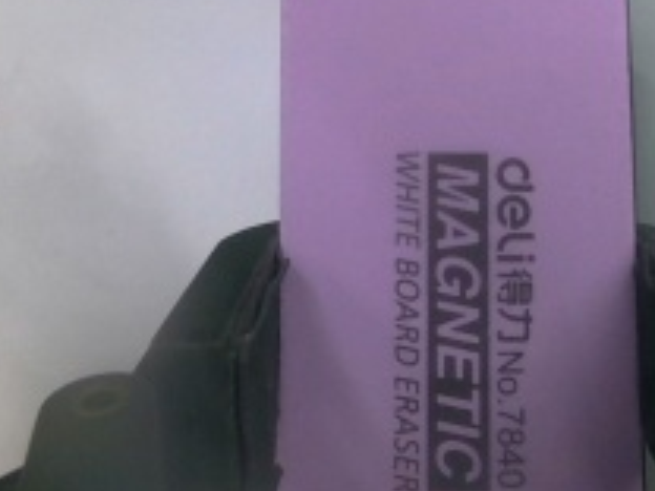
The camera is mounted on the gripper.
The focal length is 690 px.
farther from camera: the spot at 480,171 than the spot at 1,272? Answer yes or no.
No
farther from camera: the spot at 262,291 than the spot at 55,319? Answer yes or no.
No
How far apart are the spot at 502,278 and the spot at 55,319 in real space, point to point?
0.242 m
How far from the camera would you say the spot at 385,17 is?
0.093 m
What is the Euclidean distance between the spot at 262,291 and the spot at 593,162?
0.047 m
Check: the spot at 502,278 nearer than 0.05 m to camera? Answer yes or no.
No
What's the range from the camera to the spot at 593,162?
0.088 m
